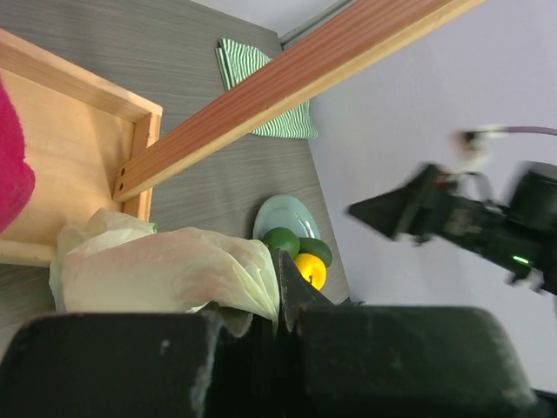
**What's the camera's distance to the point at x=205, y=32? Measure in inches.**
Around 26.2 in.

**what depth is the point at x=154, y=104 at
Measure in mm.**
Around 480 mm.

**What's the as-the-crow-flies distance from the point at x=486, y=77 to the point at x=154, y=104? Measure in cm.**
Around 62.3 cm.

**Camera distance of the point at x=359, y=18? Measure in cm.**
Around 23.7 cm.

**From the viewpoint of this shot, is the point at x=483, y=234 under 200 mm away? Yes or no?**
No.

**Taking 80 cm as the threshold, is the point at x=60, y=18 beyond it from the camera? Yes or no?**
No.

